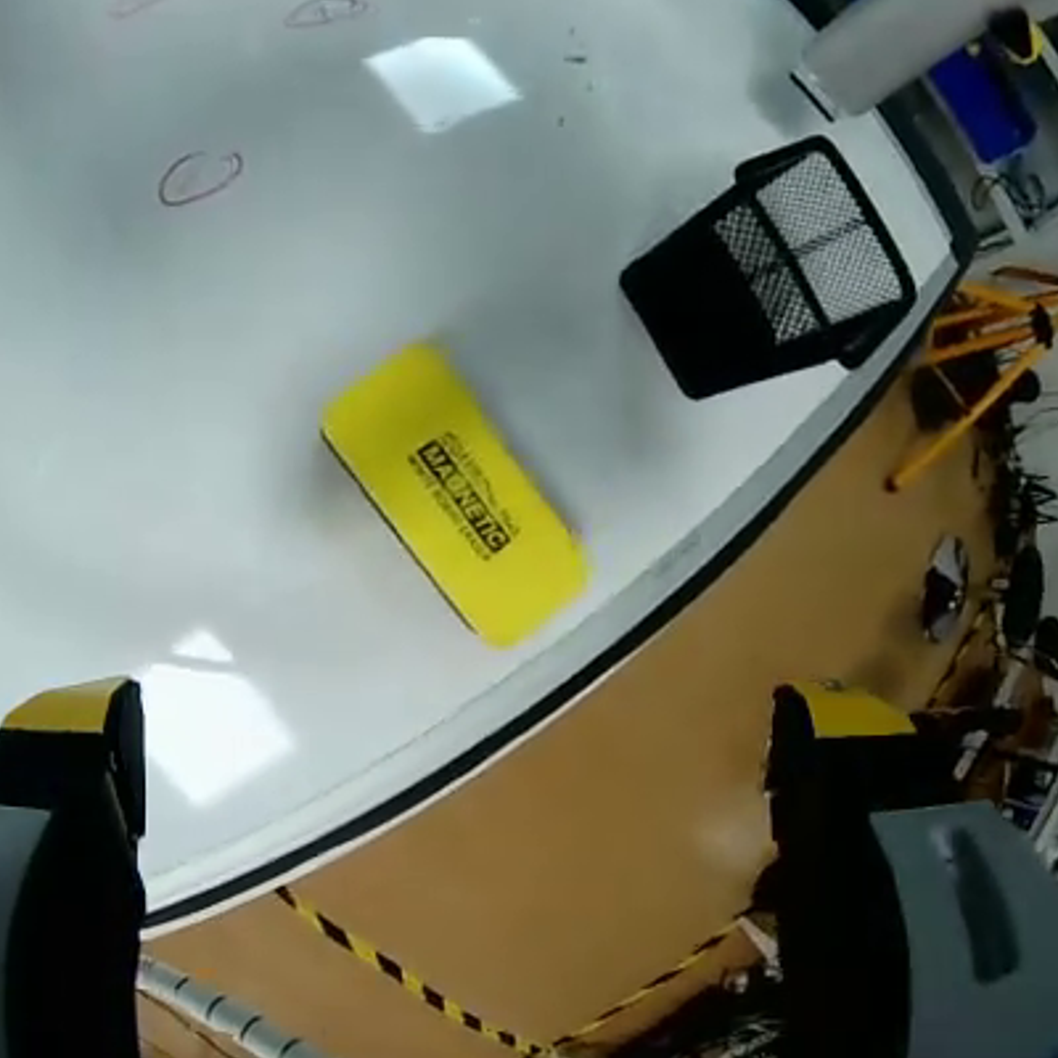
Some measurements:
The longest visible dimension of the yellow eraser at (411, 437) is 10.9 centimetres.
